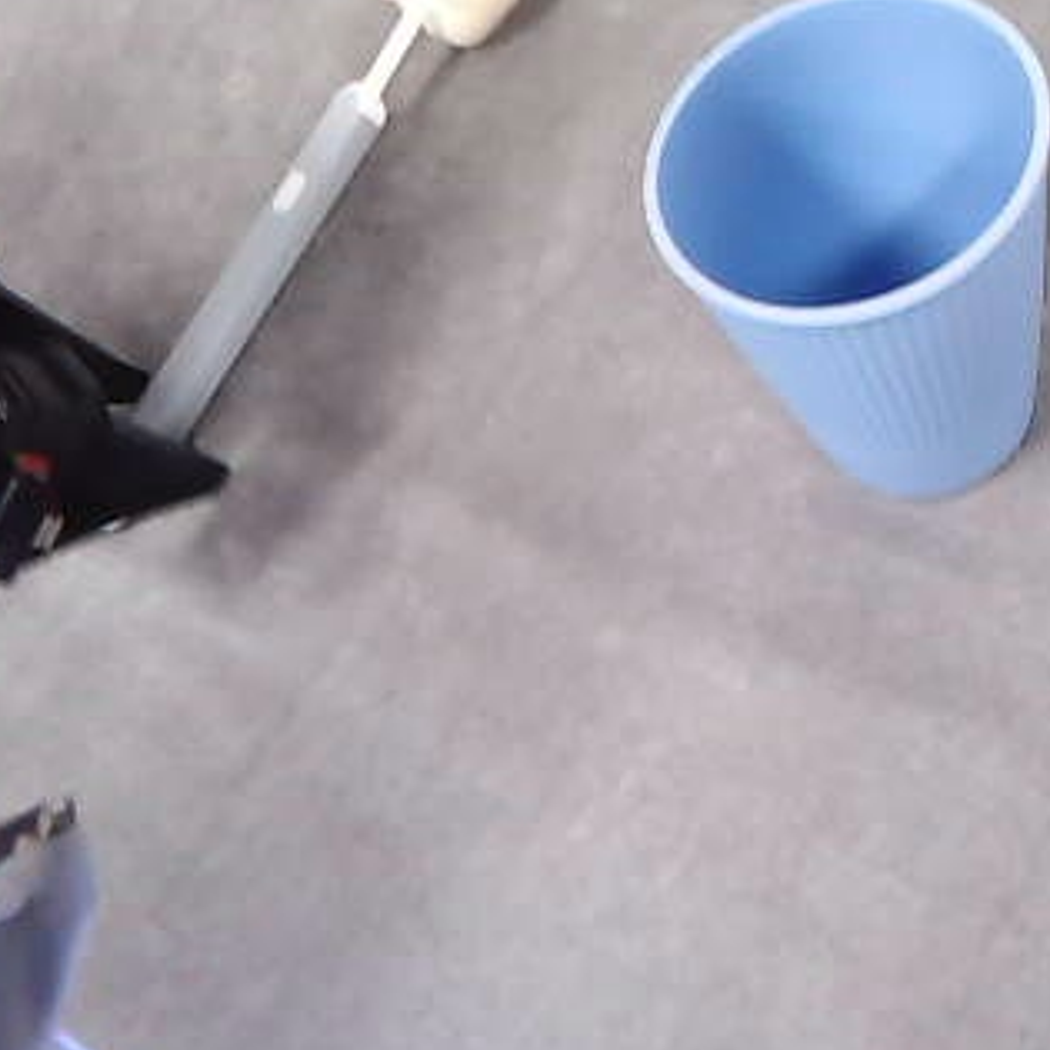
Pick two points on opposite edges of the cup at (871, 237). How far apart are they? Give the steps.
Physical size: about 7.7 cm
Endpoints: (652, 228), (1042, 245)
Size in the image = sqrt((1042 - 652)^2 + (245 - 228)^2) = 390 px
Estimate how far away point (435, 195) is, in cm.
47.8
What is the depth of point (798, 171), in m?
0.342
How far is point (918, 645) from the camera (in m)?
0.366
